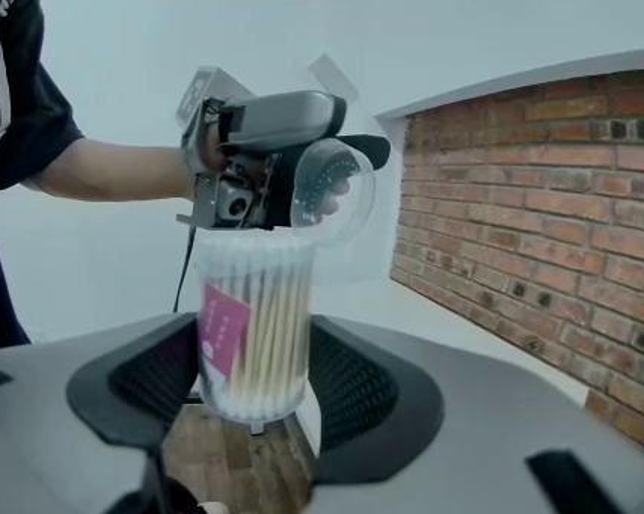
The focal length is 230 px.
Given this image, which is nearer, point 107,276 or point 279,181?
point 279,181

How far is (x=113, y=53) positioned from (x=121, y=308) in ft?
3.425

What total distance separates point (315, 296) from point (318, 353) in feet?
2.321

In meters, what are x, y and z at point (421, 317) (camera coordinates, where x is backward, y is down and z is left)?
(-0.743, 0.194, -0.316)

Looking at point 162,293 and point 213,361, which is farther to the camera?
point 162,293

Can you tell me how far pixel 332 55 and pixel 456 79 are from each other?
45.6 cm

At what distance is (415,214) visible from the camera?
0.891 meters

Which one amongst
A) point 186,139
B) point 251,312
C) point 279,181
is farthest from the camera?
point 279,181

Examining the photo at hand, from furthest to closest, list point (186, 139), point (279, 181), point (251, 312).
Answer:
point (279, 181), point (186, 139), point (251, 312)

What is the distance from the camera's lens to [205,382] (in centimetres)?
9.8

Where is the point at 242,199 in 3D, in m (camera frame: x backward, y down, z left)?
(-0.182, -0.048, 0.068)

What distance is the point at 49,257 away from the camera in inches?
19.56

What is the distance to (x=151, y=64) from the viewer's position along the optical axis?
48.4 centimetres

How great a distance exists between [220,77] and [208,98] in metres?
0.027

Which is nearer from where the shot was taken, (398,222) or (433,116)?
(433,116)

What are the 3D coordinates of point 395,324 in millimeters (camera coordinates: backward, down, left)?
(-696, 200, -219)

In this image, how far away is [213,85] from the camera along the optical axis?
138mm

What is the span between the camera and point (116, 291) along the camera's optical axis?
66.6 cm

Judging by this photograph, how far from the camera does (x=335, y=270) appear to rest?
946 mm

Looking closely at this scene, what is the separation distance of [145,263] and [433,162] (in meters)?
1.128

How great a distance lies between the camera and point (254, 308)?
0.287 ft

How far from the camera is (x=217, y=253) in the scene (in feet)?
0.270

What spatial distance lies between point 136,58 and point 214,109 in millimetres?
894
